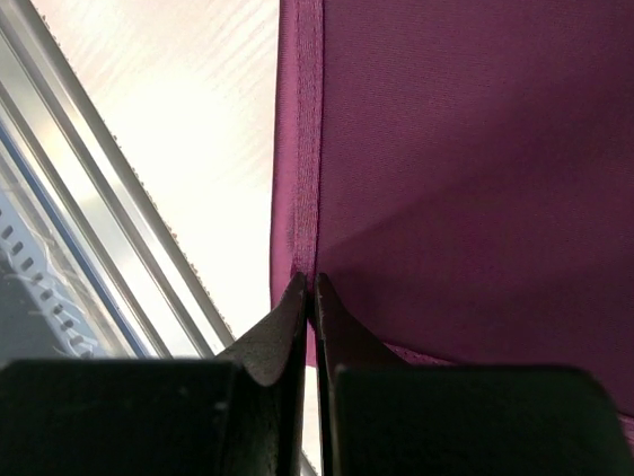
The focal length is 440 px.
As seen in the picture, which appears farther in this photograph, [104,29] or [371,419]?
[104,29]

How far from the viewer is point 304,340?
0.295ft

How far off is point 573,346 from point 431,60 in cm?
9.8

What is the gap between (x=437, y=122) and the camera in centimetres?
13.1

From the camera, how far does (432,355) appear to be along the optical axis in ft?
0.508

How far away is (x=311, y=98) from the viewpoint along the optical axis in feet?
0.470

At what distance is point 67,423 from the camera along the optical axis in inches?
1.24

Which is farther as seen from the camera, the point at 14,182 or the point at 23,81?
the point at 14,182

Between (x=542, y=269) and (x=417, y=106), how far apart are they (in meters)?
0.062

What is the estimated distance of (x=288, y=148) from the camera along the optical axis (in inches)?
6.09

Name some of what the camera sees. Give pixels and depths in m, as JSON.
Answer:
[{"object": "rail", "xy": [68, 184], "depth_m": 0.224}]

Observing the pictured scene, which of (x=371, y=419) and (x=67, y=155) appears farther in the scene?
(x=67, y=155)

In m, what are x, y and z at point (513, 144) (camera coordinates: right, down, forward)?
(0.057, -0.027, 0.126)

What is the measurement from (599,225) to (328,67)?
0.092 meters

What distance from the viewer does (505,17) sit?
0.115 meters

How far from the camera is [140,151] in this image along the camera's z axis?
19.3cm

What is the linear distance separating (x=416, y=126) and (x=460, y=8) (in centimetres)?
3.4

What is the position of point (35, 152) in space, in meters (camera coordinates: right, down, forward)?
(-0.146, -0.044, 0.226)
